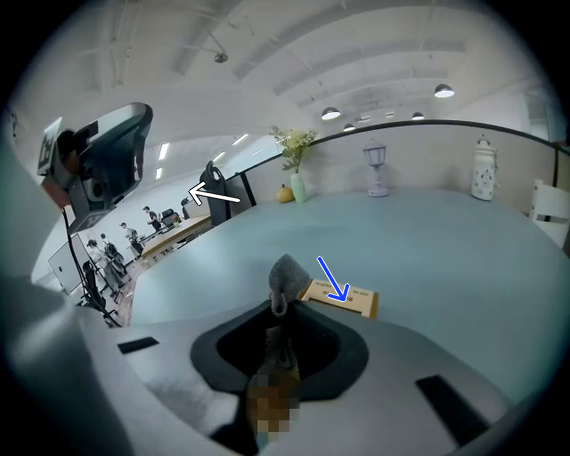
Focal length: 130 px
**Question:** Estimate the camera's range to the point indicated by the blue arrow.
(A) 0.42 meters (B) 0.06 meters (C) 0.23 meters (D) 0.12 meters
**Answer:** (D)

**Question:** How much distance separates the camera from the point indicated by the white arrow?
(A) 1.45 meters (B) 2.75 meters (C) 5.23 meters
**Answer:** (C)

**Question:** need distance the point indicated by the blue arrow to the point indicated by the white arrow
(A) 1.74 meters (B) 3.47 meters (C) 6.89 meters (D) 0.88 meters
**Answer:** (C)

